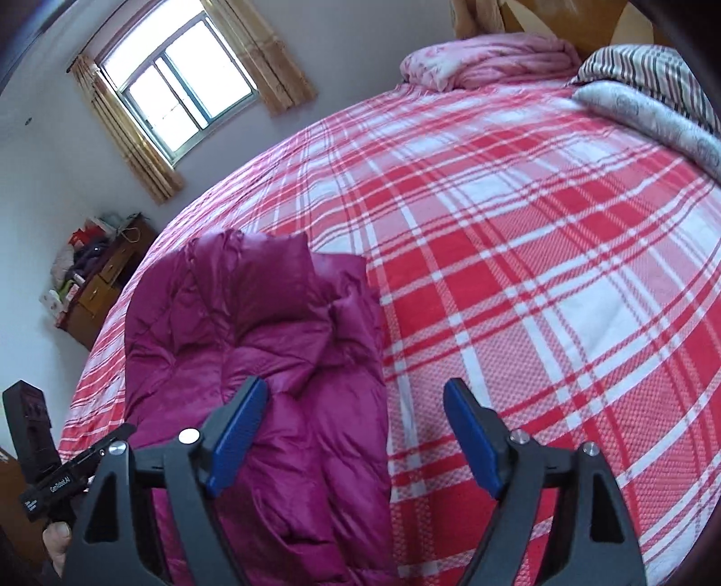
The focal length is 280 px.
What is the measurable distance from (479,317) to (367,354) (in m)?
0.07

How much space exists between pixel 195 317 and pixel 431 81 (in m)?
0.77

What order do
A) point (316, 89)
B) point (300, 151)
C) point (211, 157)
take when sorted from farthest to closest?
point (211, 157), point (316, 89), point (300, 151)

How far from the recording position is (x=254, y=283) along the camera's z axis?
0.16m

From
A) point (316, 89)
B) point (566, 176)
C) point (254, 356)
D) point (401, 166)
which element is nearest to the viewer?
point (254, 356)

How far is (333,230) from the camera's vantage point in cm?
28.0

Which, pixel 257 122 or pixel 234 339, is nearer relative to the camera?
pixel 234 339

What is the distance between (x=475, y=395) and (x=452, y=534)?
68mm

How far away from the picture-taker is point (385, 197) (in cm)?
27.6

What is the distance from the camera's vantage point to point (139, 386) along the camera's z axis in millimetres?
145

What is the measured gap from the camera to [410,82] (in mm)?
684

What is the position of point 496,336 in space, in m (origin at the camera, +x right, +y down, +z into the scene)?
(0.077, 0.014, 0.133)

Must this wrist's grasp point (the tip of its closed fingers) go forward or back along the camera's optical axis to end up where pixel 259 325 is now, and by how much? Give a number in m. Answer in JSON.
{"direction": "forward", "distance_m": 0.030}

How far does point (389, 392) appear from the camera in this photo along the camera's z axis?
5.64 inches

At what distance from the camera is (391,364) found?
0.503 ft

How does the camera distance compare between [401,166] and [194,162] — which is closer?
[401,166]

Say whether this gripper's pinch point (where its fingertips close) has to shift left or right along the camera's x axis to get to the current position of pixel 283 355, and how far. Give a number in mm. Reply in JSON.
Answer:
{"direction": "left", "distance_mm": 39}

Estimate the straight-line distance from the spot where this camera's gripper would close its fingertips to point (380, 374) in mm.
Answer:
23

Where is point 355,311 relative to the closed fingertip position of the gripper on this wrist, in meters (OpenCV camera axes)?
(0.001, -0.035, 0.030)

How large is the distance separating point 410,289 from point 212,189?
1.26 meters

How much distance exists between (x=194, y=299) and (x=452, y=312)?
0.17m

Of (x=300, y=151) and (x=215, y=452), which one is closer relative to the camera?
(x=215, y=452)

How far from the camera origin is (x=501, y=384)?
11.6 centimetres

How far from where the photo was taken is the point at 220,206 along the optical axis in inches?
26.63

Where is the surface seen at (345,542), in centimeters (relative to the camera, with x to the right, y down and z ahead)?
(-0.3, 10.5, 9.2)

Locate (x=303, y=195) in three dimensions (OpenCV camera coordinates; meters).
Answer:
(-0.074, -0.172, 0.389)

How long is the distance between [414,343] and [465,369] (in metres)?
0.04
